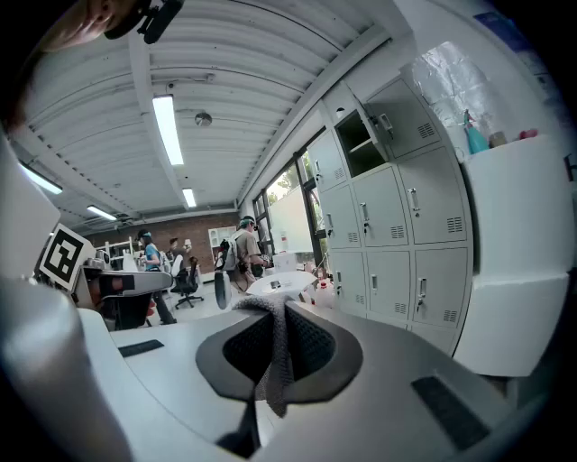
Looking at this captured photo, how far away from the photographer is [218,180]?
322.5 cm

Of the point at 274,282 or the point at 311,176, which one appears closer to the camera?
the point at 274,282

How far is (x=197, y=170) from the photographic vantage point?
2.557 meters

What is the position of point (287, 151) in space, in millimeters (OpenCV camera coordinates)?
(2, -1503, 2200)

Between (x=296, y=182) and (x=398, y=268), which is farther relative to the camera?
(x=296, y=182)

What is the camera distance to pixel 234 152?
91.80 inches

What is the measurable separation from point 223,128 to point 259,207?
2.771m

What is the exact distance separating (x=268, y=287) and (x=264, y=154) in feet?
8.237

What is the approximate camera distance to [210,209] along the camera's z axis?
4.430 metres

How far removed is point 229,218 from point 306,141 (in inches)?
149.18

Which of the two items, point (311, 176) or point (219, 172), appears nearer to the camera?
point (311, 176)

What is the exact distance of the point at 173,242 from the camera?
358.1 centimetres

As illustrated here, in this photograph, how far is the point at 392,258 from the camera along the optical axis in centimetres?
65.1

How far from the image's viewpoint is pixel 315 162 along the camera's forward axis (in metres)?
1.035

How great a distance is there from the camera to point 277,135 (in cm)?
200.7

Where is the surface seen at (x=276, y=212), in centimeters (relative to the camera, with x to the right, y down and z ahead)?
(-26.8, -57.1, 336.5)

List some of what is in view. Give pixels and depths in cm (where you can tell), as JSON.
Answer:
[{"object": "grey cloth", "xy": [279, 345]}, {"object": "lockers", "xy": [388, 235], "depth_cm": 66.3}]

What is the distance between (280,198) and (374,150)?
2467mm
